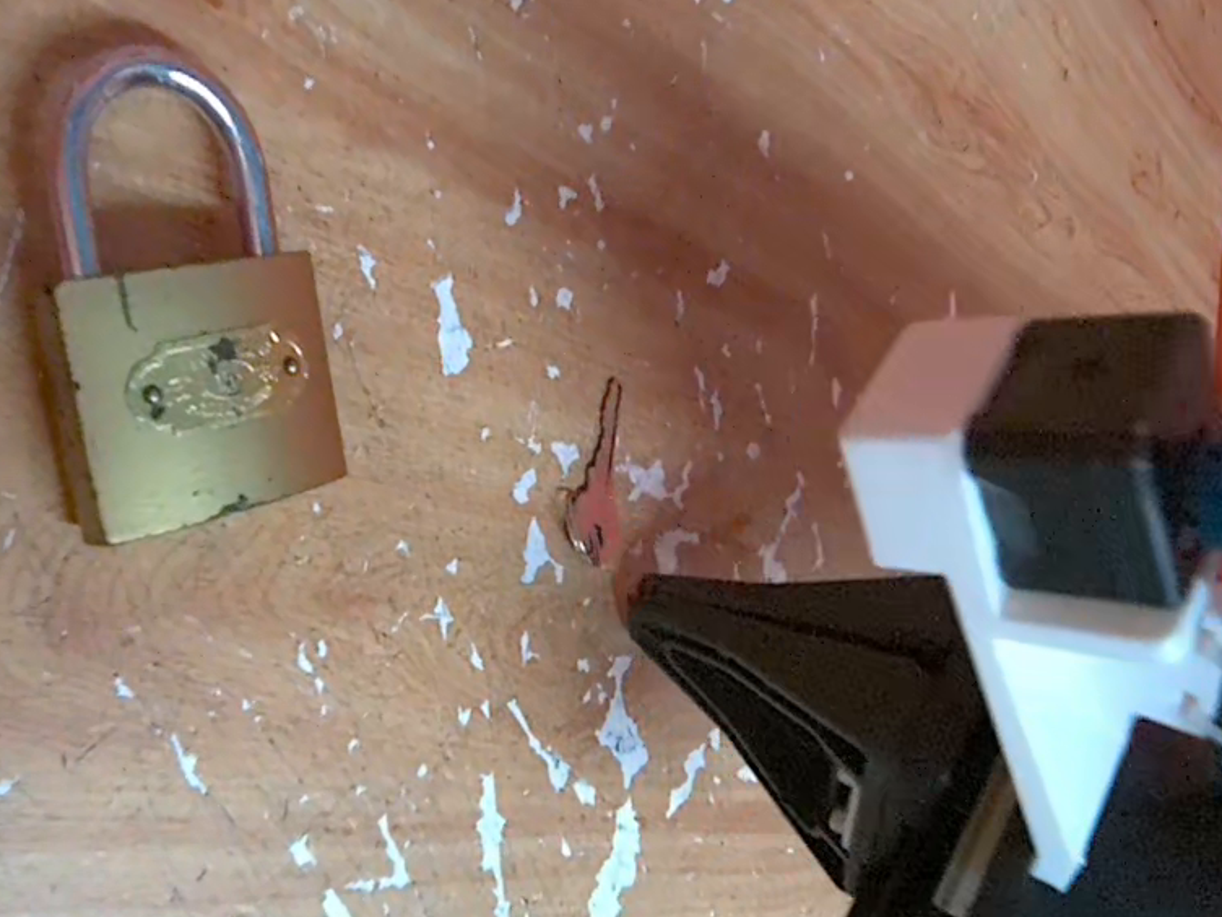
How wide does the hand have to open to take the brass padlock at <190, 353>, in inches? Looks like 1.8 in.
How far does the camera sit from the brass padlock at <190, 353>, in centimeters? Close to 17.7 cm.
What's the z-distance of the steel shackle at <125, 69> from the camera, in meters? The steel shackle at <125, 69> sits about 0.173 m away.
